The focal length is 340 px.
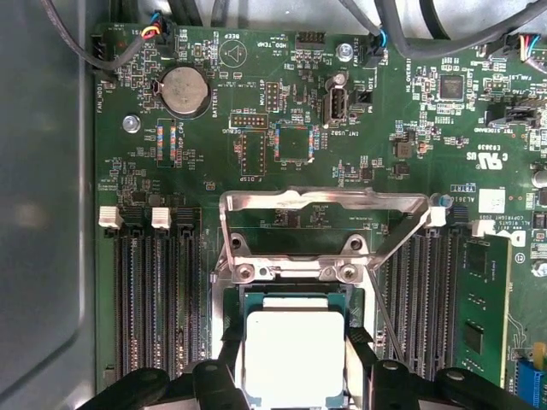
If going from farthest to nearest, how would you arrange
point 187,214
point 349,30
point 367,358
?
point 349,30 > point 187,214 > point 367,358

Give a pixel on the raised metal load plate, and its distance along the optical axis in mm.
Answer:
(325, 204), 161 mm

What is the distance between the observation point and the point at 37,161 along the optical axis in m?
0.116

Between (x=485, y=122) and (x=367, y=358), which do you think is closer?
(x=367, y=358)

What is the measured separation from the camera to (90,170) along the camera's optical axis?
150mm

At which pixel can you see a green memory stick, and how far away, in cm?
[483,299], 14.3 cm

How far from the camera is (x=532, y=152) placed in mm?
164

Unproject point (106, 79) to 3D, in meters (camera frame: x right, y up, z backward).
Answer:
(-0.074, 0.057, -0.148)

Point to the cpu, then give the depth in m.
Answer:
(295, 350), 0.142 m

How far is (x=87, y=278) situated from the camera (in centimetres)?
15.0

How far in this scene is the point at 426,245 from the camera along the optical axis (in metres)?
0.159

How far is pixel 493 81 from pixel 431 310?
4.51 inches

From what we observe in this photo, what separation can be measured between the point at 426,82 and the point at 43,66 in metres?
0.160

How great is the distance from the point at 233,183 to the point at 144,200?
4.1cm

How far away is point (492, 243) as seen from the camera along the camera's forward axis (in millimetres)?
139

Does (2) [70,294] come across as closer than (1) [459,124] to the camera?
Yes

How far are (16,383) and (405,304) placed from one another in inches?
6.12

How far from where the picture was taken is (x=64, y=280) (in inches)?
5.29

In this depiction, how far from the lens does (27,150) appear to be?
11.1 cm

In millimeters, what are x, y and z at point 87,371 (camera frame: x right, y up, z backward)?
(-84, -73, -151)
